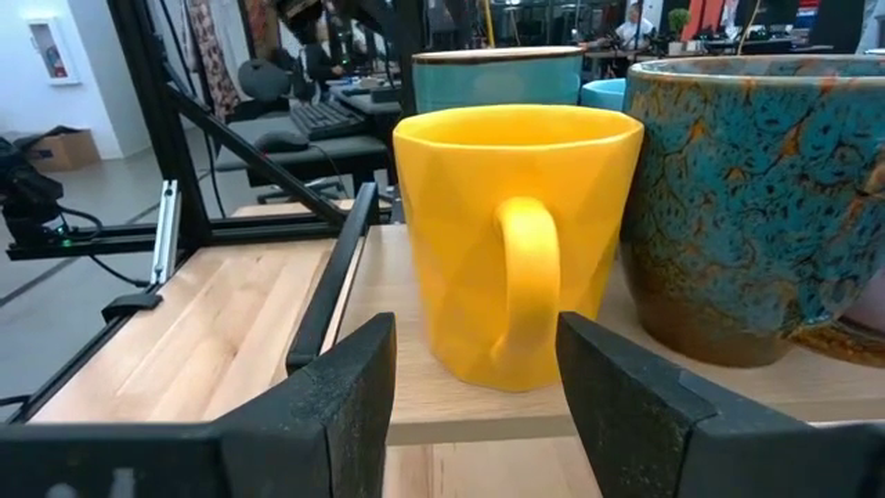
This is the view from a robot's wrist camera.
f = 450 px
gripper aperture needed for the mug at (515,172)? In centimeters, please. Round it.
~7 centimeters
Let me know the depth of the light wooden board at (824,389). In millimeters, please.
~169 millimeters
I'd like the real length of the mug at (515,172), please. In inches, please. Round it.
~5 inches
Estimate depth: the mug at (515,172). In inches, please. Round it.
~5 inches
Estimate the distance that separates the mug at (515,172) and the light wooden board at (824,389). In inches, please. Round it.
~6 inches
